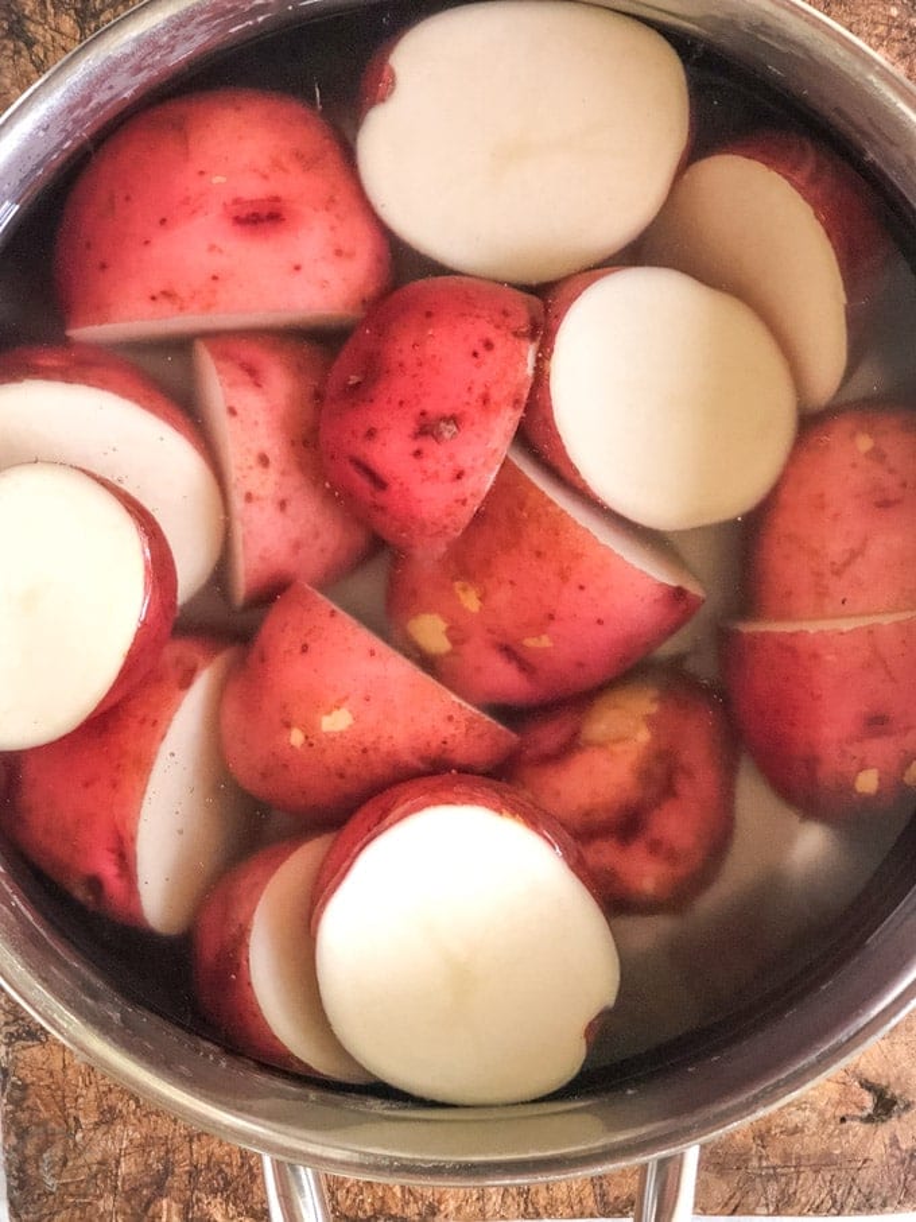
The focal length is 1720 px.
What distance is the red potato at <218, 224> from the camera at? 35.5 cm.
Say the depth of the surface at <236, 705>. 36.5 cm.
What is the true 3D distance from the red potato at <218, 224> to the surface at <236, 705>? 10.0 cm.
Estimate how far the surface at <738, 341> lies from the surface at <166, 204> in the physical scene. 12.3 cm.
